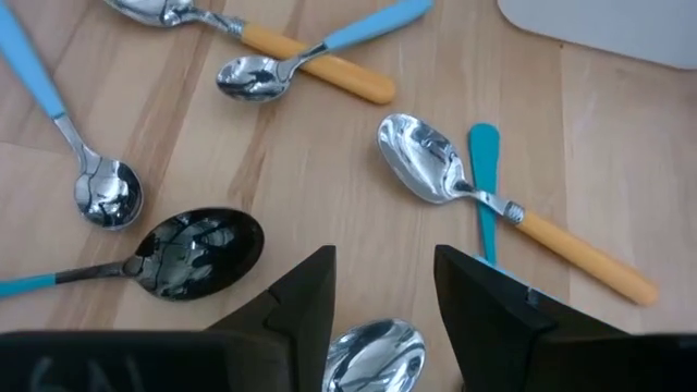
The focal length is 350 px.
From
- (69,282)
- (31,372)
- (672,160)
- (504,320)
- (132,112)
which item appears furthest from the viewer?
(672,160)

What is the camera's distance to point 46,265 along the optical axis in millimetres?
162

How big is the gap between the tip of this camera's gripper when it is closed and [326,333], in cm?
3.1

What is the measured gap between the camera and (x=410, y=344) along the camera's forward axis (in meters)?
0.156

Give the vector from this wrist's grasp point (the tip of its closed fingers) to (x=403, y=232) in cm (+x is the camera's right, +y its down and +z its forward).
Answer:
(1.9, 0.1, 8.7)

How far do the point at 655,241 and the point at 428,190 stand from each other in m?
0.158

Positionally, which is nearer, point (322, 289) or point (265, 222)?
point (322, 289)

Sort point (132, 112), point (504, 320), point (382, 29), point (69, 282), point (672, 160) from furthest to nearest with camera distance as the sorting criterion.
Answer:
point (672, 160) > point (382, 29) > point (132, 112) > point (69, 282) > point (504, 320)

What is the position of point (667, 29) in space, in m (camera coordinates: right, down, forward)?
(0.220, -0.117, 0.244)

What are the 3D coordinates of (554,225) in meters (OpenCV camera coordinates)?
(0.119, 0.016, 0.205)

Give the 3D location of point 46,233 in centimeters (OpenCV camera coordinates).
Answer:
(-14.5, 1.7, 16.6)

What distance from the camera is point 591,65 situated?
0.259m

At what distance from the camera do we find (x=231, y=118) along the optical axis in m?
0.199

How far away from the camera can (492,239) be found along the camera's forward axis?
7.91 inches

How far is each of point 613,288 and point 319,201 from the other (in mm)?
179

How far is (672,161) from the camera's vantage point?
246 mm

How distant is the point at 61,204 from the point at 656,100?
0.387 m

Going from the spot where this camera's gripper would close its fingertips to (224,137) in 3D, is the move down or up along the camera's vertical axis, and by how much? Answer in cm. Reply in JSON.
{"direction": "up", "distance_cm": 5.2}

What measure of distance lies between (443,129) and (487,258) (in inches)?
3.25

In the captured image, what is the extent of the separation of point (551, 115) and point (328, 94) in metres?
0.152

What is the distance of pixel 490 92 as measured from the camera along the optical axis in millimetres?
236

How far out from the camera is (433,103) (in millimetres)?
225

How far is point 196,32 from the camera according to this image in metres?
0.211

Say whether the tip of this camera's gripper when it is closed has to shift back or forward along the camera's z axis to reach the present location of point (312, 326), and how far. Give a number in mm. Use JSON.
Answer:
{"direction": "back", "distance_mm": 38}

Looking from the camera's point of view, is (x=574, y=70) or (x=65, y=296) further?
(x=574, y=70)

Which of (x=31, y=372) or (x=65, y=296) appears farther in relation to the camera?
(x=65, y=296)

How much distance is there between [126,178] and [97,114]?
0.046 m
